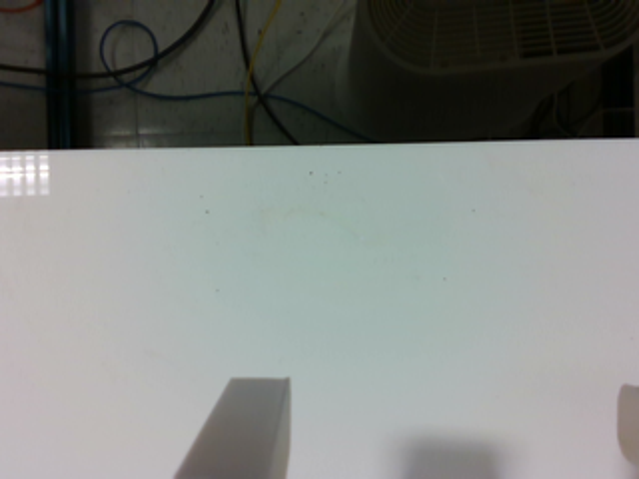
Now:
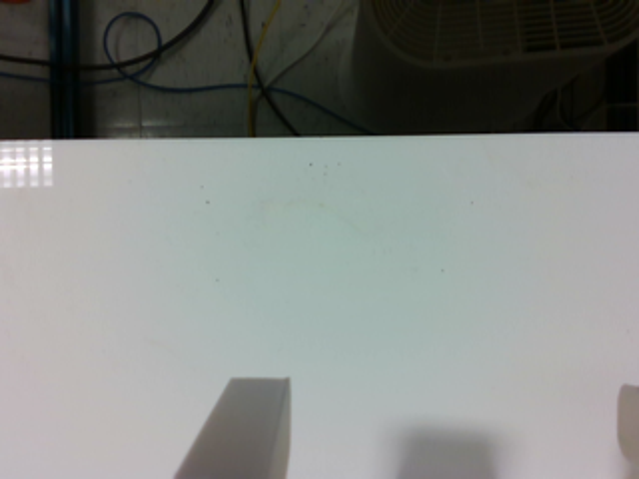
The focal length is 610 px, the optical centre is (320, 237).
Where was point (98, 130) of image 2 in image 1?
[95, 138]
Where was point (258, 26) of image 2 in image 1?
[254, 34]
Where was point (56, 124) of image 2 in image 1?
[53, 133]
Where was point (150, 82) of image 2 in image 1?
[147, 90]
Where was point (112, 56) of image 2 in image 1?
[109, 65]
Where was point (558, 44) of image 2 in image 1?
[554, 50]
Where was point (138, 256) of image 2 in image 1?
[136, 267]
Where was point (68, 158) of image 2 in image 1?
[65, 168]
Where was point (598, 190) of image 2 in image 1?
[599, 197]
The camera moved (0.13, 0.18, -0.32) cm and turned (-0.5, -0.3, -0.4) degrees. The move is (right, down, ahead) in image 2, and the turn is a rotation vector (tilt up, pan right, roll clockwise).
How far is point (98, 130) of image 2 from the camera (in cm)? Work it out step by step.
Same point in image 1: (95, 138)
Lens distortion: small
With the camera's turn undone = (95, 138) rotated by (0.5, 0.3, 0.4) degrees = (99, 131)
Parallax in x = 99 - 98 = 1 px, too small to triangulate
Depth ≈ 132.5 cm
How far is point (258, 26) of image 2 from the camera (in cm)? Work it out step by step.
Same point in image 1: (254, 34)
Lens distortion: small
With the camera's turn undone = (254, 34) rotated by (0.5, 0.3, 0.4) degrees = (258, 28)
Parallax in y = 28 - 26 = 2 px, too small to triangulate
Depth ≈ 131.7 cm
